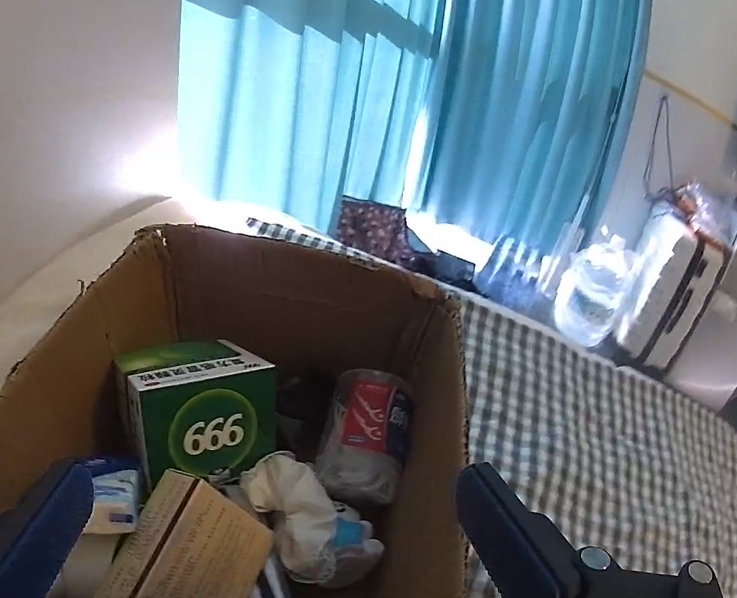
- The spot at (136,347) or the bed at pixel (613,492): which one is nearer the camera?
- The closer one is the spot at (136,347).
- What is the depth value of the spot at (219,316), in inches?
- 13.5 inches.
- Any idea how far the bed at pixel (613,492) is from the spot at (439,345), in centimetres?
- approx 27.1 centimetres
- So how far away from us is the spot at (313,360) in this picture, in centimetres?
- 35.8 centimetres, roughly.
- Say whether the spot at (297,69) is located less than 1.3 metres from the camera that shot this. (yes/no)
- yes
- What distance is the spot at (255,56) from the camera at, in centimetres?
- Maybe 81.7 centimetres.
